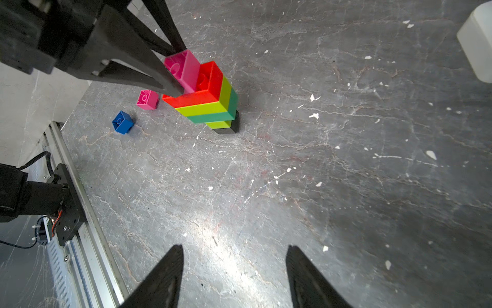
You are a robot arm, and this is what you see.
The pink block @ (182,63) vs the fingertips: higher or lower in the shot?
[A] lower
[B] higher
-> B
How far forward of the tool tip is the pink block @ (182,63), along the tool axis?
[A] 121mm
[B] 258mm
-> A
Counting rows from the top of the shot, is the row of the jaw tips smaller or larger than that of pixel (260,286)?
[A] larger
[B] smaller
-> B
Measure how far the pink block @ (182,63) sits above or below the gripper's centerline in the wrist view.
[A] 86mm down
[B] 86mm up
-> B
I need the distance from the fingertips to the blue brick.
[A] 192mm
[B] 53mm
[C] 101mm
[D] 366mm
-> D
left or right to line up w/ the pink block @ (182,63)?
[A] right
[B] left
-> B
